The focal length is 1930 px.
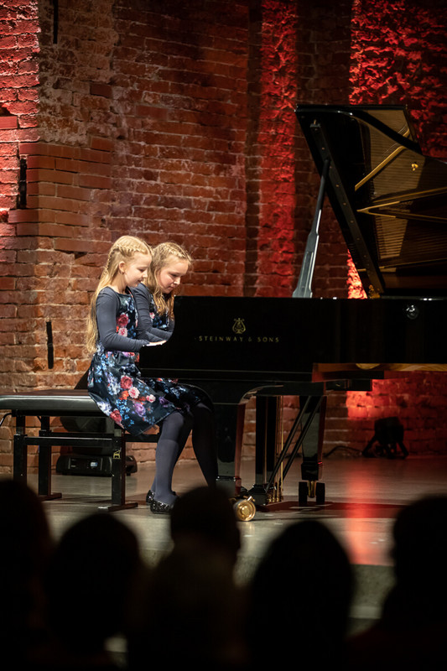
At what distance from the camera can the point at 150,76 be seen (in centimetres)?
1313

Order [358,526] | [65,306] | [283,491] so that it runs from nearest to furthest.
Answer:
[358,526], [283,491], [65,306]

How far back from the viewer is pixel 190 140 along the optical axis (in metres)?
13.5

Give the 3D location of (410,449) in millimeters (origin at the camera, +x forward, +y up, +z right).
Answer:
(14496, -853, 1403)

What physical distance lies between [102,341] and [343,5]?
616 cm

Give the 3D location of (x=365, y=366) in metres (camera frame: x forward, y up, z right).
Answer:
(8.18, -0.13, 0.60)

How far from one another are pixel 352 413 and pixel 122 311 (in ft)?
18.3

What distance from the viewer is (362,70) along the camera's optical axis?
14206mm

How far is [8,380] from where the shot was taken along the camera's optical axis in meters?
12.4

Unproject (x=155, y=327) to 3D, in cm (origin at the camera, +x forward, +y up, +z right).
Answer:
(948, 4, -33)

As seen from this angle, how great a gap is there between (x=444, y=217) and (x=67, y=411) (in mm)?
1935

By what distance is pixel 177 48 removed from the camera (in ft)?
43.7

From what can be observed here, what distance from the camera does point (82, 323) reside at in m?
12.6

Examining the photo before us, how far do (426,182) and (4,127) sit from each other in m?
4.38

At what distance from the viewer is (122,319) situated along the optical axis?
354 inches

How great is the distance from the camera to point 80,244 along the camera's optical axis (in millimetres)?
12575

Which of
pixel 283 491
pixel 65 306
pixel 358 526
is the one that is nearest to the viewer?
pixel 358 526

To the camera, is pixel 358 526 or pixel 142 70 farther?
pixel 142 70

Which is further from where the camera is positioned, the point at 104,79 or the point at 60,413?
the point at 104,79

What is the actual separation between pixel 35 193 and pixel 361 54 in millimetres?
3191

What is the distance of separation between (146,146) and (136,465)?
7.50 ft

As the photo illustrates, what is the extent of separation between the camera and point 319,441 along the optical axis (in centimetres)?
939

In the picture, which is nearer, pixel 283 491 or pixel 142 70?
pixel 283 491
